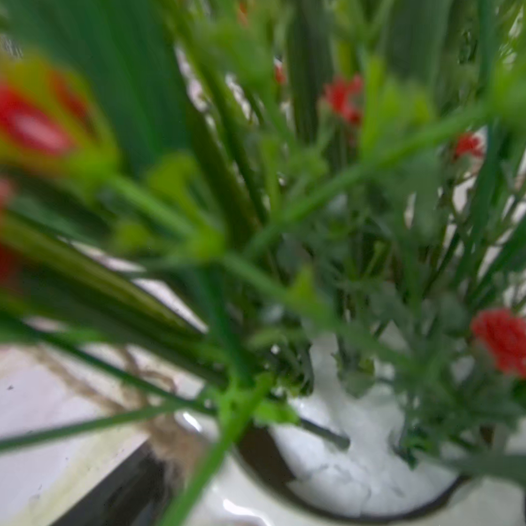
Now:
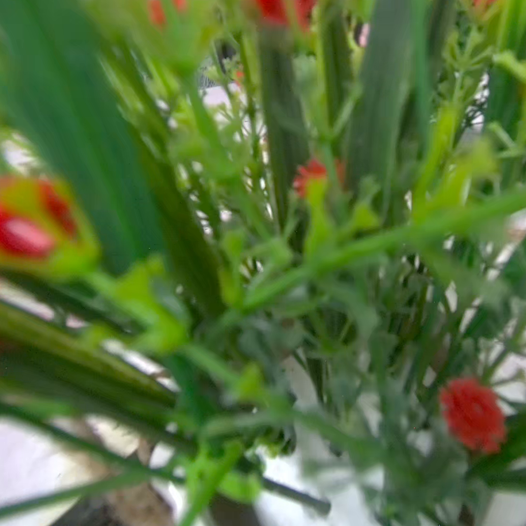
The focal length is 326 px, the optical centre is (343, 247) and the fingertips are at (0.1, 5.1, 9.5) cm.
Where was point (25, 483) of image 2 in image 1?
[65, 417]
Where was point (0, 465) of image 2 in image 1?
[39, 401]
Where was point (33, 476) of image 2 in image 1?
[72, 411]
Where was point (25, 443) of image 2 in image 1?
[61, 383]
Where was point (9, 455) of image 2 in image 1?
[47, 392]
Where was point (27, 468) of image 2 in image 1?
[65, 403]
